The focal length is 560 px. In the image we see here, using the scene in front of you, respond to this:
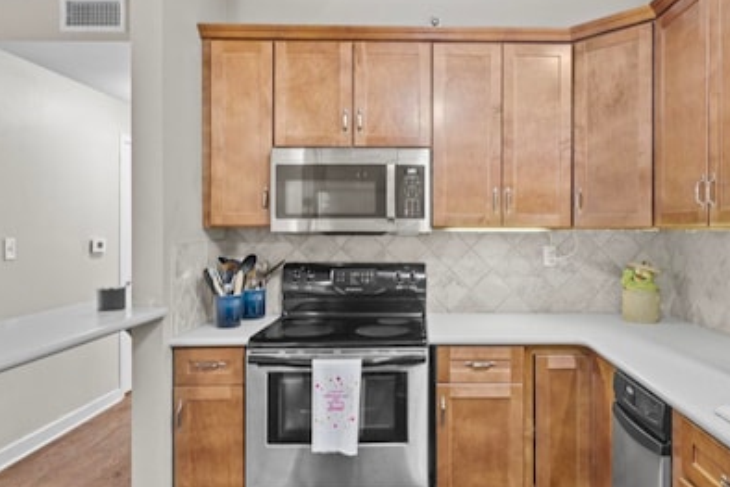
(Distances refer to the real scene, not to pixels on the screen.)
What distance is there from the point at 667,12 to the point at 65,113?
154 inches

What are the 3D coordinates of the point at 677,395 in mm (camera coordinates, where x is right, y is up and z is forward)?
(903, -440, 1510)

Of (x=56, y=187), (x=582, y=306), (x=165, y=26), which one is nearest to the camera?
(x=165, y=26)

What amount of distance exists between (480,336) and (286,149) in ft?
4.27

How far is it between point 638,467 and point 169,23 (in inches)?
99.6

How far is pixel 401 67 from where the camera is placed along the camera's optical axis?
108 inches

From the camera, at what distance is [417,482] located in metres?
2.39

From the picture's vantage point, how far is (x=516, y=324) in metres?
2.68

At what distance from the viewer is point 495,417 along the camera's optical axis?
240 centimetres

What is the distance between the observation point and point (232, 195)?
9.35ft

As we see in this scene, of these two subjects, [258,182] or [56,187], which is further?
[56,187]

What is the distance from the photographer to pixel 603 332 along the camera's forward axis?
245 cm

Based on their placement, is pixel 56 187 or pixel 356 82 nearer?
pixel 356 82

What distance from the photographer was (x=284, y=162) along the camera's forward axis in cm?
278

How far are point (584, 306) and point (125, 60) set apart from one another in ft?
10.5

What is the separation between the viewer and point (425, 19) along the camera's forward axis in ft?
9.96

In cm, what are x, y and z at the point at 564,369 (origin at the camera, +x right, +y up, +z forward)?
(89, -56, 237)

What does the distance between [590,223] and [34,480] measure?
3305 mm

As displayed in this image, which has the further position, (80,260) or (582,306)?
(80,260)

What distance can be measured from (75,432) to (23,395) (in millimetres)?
508

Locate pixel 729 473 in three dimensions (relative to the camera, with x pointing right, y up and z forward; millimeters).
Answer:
(874, -552, 1241)

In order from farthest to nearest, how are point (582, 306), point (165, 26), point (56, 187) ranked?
1. point (56, 187)
2. point (582, 306)
3. point (165, 26)

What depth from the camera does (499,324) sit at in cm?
269
